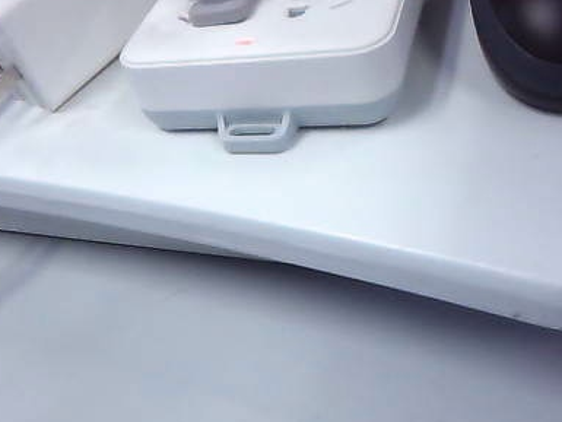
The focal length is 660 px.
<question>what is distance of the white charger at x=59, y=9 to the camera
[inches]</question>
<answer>It's about 9.8 inches away.</answer>
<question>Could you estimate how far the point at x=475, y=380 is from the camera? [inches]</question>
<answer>Its depth is about 8.0 inches.</answer>
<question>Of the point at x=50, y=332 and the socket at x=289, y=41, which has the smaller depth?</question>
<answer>The socket at x=289, y=41 is closer.</answer>
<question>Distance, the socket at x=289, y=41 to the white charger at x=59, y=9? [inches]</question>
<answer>About 3.9 inches apart.</answer>
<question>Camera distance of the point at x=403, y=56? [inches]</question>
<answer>Approximately 8.0 inches.</answer>
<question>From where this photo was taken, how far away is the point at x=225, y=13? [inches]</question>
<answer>Looks like 8.4 inches.</answer>
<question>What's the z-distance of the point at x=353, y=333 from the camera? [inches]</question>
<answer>Looks like 8.9 inches.</answer>
